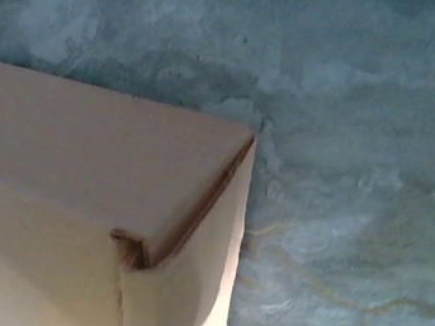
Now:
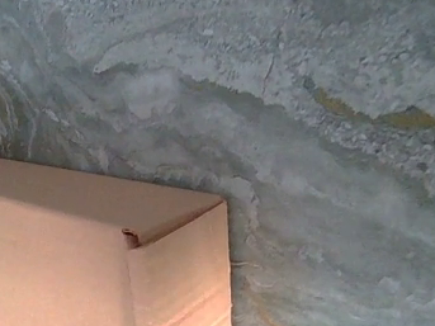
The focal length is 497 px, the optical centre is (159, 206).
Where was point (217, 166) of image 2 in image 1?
[191, 93]
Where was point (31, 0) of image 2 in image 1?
out of view
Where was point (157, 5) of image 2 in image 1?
out of view
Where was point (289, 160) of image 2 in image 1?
[308, 39]
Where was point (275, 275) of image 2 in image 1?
[328, 230]
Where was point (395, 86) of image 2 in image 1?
out of view
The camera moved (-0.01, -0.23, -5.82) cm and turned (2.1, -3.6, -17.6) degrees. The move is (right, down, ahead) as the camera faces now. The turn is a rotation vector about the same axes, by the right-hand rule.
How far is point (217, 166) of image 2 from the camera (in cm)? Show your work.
Same point in image 1: (191, 93)
Lens distortion: small
Corrected for the turn = (191, 93) rotated by (-2.1, 3.6, 17.6) degrees = (252, 131)
Parallax in x = 252 - 217 = 35 px
Pixels from centre = 252 - 159 = 93 px
Depth = (focal length * move right - pixels from centre * move ahead) / parallax = (497 * (-0.01) - 93 * (-5.82)) / 35 = (-4.97 - (-541.26)) / 35 = 536.29 / 35 = 15.3 cm
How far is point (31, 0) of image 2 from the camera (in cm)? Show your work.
Same point in image 1: out of view, so can't triangulate
Depth by eye ~ 18.9 cm
